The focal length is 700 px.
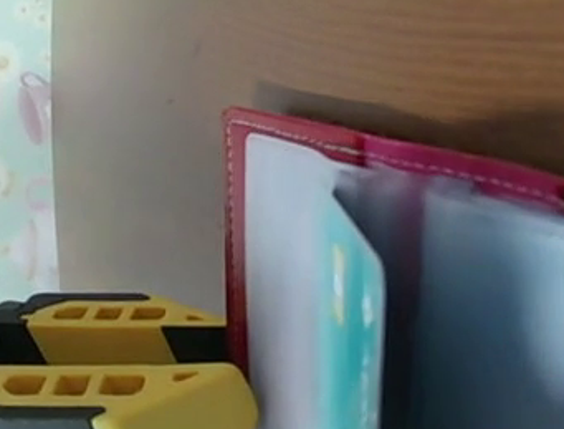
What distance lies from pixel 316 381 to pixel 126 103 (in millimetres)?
198

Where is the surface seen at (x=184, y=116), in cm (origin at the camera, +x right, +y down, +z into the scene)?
(-3.2, -3.1, 22.4)

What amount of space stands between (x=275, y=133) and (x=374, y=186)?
38 millimetres

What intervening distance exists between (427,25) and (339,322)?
5.0 centimetres

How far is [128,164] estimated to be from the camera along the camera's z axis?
0.302 metres

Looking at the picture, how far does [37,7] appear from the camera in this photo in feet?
1.956

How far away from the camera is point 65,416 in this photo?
0.431 ft

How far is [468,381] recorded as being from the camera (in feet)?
0.313

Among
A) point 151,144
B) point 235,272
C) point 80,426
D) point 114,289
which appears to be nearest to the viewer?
point 80,426

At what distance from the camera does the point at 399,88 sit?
0.116 m

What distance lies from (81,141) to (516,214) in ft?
1.223

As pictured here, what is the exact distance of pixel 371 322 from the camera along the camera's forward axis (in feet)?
0.311

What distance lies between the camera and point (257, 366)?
15.8cm

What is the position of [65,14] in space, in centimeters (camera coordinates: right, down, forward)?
(-15.7, -13.9, 46.3)

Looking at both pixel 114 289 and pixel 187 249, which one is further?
pixel 114 289

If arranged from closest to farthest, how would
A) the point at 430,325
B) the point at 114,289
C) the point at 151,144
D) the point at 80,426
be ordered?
the point at 430,325, the point at 80,426, the point at 151,144, the point at 114,289

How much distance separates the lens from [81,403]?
0.136 metres

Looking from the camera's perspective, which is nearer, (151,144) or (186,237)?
(186,237)

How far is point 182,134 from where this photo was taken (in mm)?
226

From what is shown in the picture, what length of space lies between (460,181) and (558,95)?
0.76 inches

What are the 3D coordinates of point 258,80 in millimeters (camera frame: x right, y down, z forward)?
(-6, -32, 169)

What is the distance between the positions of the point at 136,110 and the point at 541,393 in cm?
22.7

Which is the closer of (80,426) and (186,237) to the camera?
(80,426)
